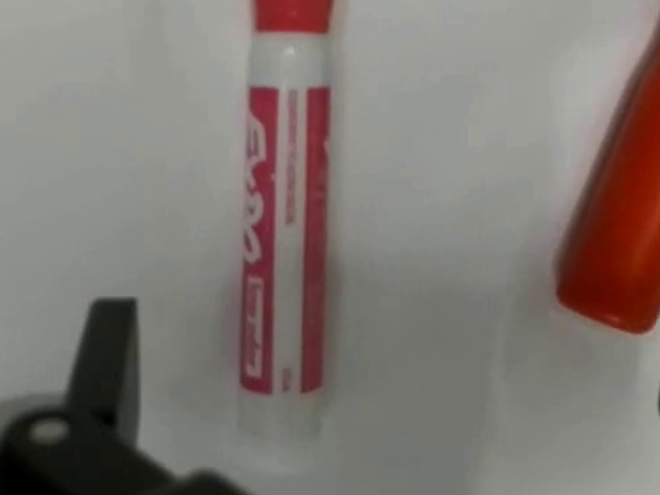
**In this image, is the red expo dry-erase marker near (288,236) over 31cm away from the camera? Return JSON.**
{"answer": false}

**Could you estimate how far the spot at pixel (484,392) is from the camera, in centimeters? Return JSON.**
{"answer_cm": 24.1}

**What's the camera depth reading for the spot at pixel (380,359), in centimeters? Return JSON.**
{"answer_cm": 23.2}

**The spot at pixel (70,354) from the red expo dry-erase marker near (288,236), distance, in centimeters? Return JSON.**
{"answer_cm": 5.5}

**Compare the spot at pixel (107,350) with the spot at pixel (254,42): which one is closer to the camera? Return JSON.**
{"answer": "spot at pixel (107,350)"}

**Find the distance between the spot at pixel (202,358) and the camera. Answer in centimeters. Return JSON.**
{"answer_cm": 22.0}

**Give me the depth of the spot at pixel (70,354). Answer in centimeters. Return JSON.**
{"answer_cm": 21.2}

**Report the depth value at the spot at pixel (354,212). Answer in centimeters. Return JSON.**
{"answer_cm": 22.3}

